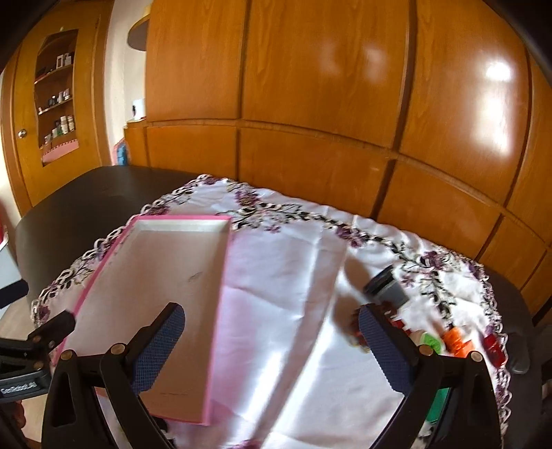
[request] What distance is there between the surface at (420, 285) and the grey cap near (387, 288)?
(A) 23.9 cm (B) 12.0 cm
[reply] B
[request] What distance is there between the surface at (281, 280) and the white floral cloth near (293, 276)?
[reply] 1.9 cm
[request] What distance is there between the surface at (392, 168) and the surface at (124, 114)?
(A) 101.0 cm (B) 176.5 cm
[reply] B
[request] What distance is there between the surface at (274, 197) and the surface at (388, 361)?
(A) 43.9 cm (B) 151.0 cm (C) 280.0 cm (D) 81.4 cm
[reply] A
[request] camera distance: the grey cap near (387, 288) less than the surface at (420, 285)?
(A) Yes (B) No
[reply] A
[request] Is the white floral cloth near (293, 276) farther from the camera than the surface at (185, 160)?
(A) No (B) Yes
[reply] A
